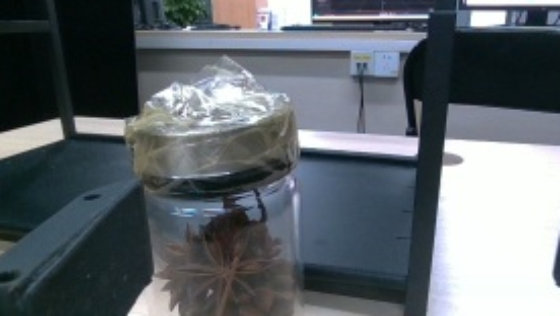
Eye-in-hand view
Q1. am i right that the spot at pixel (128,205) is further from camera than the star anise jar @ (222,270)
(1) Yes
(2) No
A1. 2

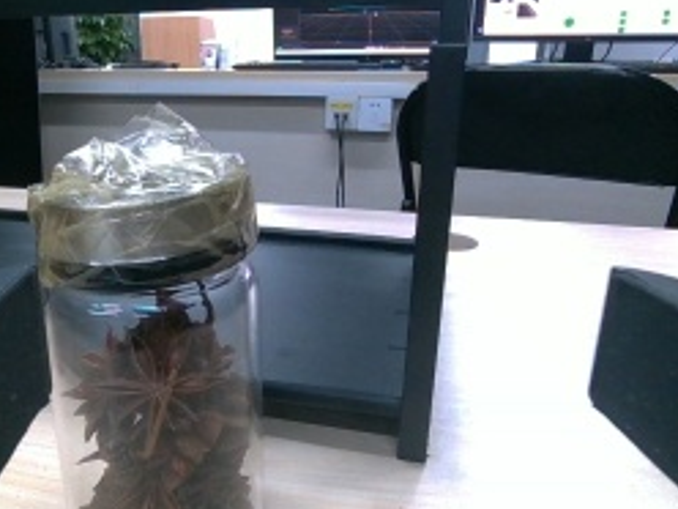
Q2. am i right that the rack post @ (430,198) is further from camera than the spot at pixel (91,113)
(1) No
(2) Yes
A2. 1

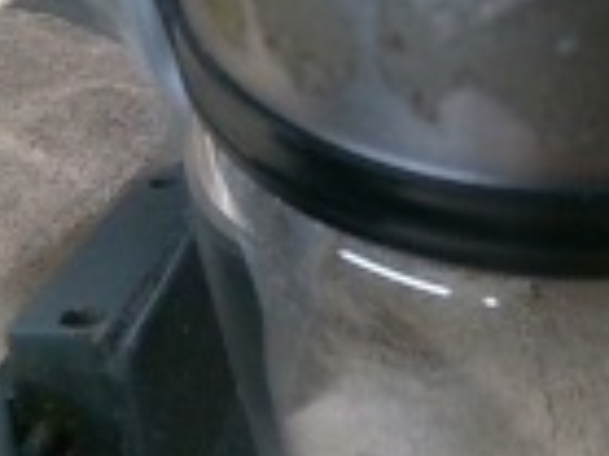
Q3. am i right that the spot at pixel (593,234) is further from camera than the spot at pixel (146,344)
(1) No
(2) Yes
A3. 1

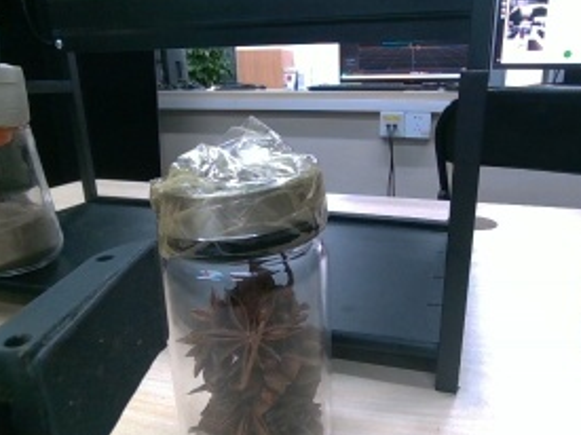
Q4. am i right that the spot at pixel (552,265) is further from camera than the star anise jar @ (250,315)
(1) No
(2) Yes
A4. 2

